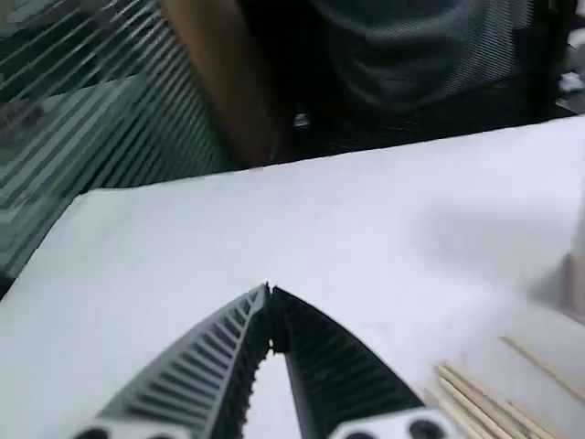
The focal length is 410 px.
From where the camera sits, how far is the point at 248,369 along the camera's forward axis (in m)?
0.106

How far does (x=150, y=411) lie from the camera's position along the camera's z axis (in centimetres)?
8.5

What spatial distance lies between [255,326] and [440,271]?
0.828 ft

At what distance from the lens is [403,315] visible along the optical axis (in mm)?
314

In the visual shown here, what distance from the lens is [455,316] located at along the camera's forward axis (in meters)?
0.304

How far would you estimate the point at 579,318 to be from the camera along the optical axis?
28.3 cm

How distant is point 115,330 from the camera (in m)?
0.386

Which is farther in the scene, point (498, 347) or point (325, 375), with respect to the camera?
point (498, 347)

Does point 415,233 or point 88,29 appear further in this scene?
point 88,29

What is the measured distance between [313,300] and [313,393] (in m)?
0.252

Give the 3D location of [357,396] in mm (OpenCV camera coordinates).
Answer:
(16, 39, 90)

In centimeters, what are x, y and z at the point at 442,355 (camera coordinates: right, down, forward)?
(11.0, 9.7, 28.8)

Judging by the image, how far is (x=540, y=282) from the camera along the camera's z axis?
30.6cm

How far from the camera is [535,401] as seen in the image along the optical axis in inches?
10.13

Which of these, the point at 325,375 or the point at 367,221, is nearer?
the point at 325,375

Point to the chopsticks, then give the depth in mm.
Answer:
(484, 399), 265 mm

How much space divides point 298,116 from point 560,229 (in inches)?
20.40

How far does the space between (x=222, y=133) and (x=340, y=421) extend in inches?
38.30
